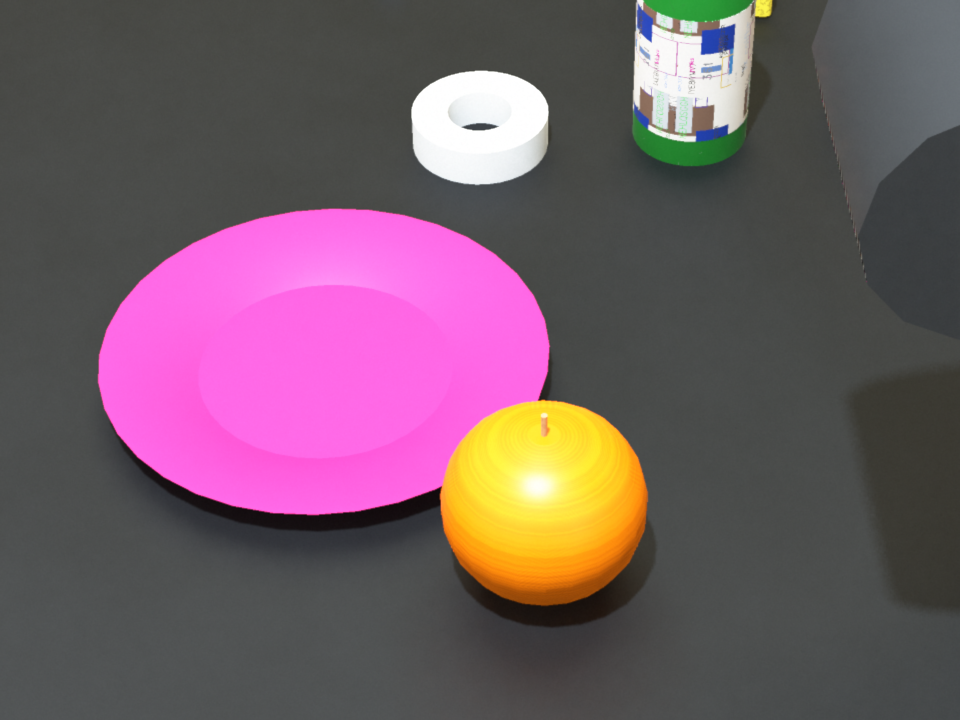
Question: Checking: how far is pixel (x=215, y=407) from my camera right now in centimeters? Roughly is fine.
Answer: It's about 99 centimeters away.

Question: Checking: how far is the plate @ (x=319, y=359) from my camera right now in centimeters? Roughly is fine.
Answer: It's about 101 centimeters away.

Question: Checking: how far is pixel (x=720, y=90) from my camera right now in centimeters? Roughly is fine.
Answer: It's about 109 centimeters away.

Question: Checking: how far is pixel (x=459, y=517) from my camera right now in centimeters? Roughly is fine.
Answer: It's about 88 centimeters away.

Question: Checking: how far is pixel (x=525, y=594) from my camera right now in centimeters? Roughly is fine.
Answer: It's about 88 centimeters away.

